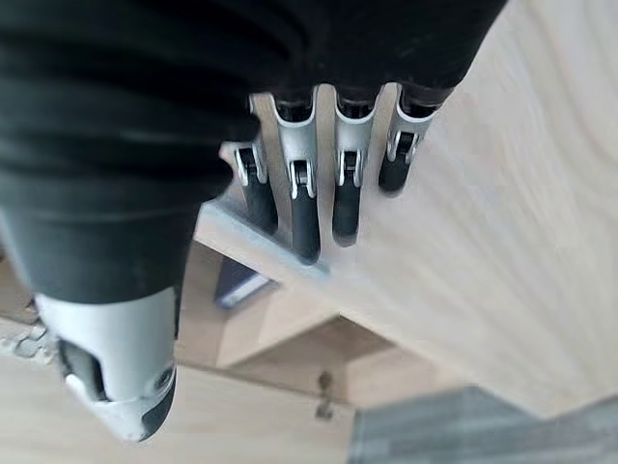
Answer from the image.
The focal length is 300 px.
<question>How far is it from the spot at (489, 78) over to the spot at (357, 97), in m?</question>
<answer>0.088 m</answer>
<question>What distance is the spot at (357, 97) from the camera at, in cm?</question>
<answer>9.0 cm</answer>
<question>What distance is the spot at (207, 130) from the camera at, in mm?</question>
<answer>49 mm</answer>
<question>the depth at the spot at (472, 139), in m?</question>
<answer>0.149 m</answer>
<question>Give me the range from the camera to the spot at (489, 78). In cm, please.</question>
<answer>13.6 cm</answer>
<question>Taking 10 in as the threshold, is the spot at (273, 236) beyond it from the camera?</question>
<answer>no</answer>
